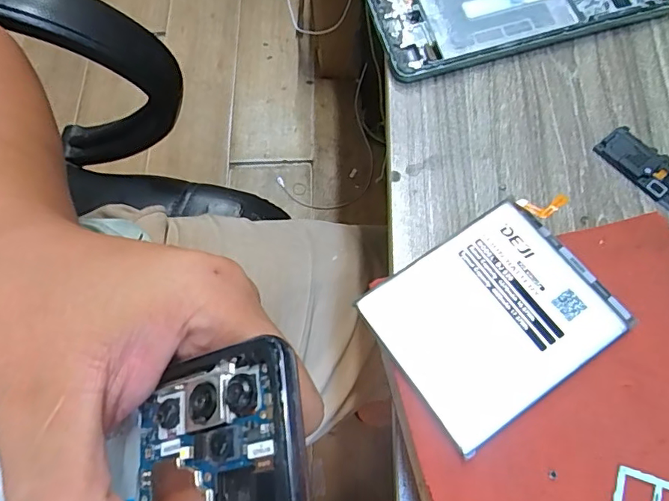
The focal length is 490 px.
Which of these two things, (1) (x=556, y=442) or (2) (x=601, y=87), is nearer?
(1) (x=556, y=442)

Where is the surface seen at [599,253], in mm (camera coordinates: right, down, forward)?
(98, 1, 182)

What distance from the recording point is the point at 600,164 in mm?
237

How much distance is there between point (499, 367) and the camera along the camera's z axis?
0.540ft

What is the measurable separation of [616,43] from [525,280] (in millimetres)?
170

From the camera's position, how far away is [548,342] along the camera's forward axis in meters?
0.17

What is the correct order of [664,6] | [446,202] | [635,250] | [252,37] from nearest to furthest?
[635,250], [446,202], [664,6], [252,37]

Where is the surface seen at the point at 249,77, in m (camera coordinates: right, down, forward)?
(-0.207, -0.423, 1.205)

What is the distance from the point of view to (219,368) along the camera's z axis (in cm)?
13.7

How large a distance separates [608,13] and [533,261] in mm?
171

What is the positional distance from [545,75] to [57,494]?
26.9cm

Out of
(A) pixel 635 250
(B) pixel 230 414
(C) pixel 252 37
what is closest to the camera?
(B) pixel 230 414

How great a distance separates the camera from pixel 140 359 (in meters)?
0.14

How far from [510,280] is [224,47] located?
1213mm

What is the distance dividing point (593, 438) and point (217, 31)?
4.210 ft

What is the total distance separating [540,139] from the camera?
0.24 metres

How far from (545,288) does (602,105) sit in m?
0.13

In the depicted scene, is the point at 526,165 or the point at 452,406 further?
the point at 526,165

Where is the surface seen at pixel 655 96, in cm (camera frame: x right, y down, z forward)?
(16.1, -7.7, 24.9)

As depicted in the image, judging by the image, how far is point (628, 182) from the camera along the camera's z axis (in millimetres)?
233

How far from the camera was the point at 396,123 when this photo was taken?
0.25 meters

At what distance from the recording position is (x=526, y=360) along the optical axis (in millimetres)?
165

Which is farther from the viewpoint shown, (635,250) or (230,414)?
(635,250)
